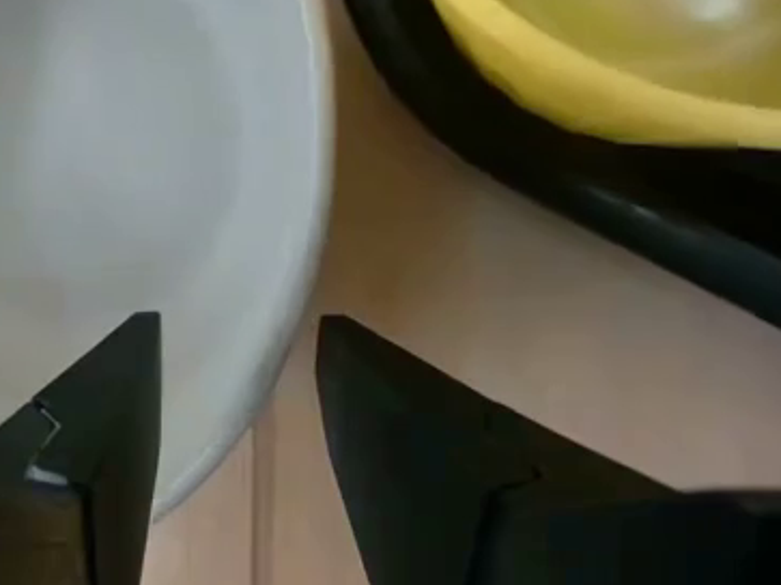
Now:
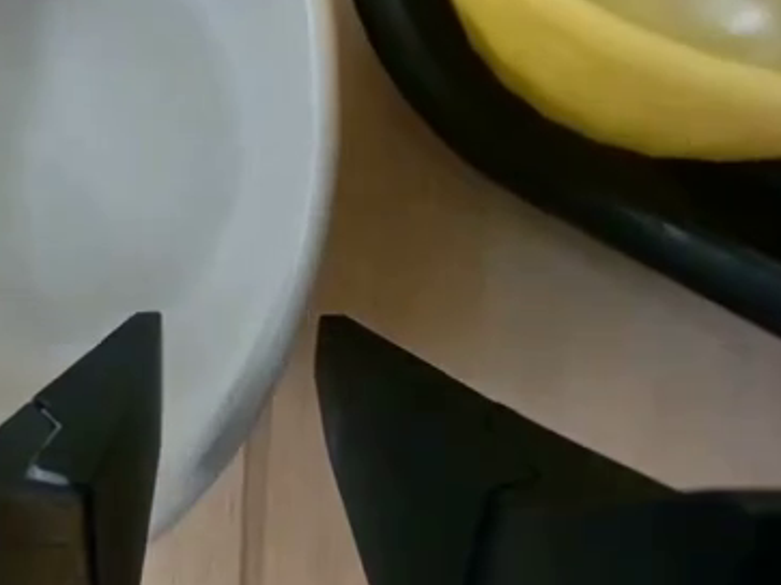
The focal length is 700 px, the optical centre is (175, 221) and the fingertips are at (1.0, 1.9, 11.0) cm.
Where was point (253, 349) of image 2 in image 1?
[255, 345]
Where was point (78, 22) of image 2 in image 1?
[80, 25]
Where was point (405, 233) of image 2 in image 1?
[396, 217]
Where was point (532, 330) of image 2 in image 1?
[516, 306]
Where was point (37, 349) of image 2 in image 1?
[55, 337]
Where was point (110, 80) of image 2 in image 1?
[115, 79]
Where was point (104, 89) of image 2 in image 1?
[109, 88]
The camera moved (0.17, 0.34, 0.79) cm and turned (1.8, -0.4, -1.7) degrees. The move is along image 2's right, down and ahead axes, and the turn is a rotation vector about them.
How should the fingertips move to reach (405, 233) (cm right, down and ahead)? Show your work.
Same point in image 1: (396, 217)
Lens distortion: small
Corrected for the turn = (396, 217) rotated by (-1.8, 0.4, 1.7) degrees = (401, 246)
Disparity in y = 246 - 233 = 13 px
Pixels from centre = 246 - 221 = 25 px
Depth = (focal length * move down - pixels from centre * move ahead) / disparity = (700 * 0.34 - 25 * 0.79) / 13 = (238 - 19.75) / 13 = 218.25 / 13 = 16.8 cm
Right of the camera = (x - centre x) * depth / focal length = (405 - 175) * 16.8 / 700 = 5.5 cm
Down from the camera = (y - centre y) * depth / focal length = (233 - 221) * 16.8 / 700 = 0.3 cm
Offset = (right, down, depth) - fingertips = (5.5, 0.3, 16.8) - (1.0, 1.9, 11.0) = (4.5, -1.6, 5.8) cm
Is that point where the fingertips would close? no
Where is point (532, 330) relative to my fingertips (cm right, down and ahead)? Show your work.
Same point in image 1: (516, 306)
Lens distortion: small
Corrected for the turn = (516, 306) rotated by (-1.8, 0.4, 1.7) degrees = (521, 339)
Disparity in x = 521 - 532 = -11 px
Pixels from centre = 521 - 175 = 346 px
Depth = (focal length * move right - pixels from centre * move ahead) / disparity = (700 * 0.17 - 346 * 0.79) / (-11) = (119 - 273.34) / (-11) = -154.34 / (-11) = 14.0 cm
Right of the camera = (x - centre x) * depth / focal length = (532 - 175) * 14.0 / 700 = 7.1 cm
Down from the camera = (y - centre y) * depth / focal length = (330 - 221) * 14.0 / 700 = 2.2 cm
Offset = (right, down, depth) - fingertips = (7.1, 2.2, 14.0) - (1.0, 1.9, 11.0) = (6.1, 0.3, 3.0) cm
Is that point where the fingertips would close? no
